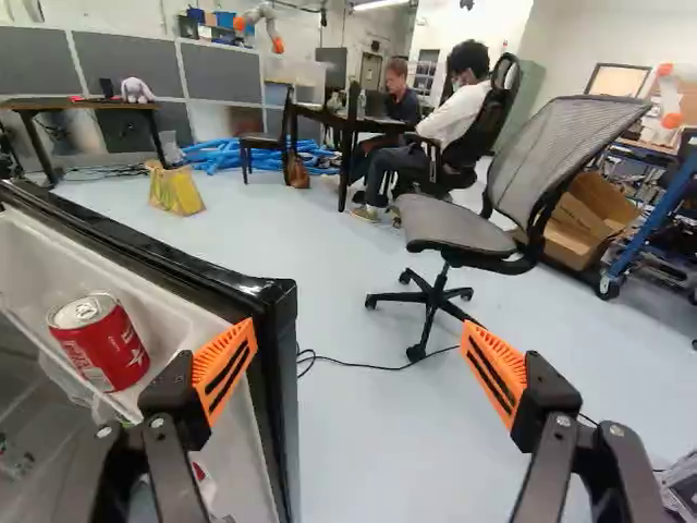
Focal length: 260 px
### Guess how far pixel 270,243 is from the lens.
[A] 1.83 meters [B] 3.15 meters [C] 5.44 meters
A

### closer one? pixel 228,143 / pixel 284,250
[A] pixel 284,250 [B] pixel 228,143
A

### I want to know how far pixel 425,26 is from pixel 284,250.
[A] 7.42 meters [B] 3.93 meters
A

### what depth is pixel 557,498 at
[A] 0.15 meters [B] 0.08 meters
B

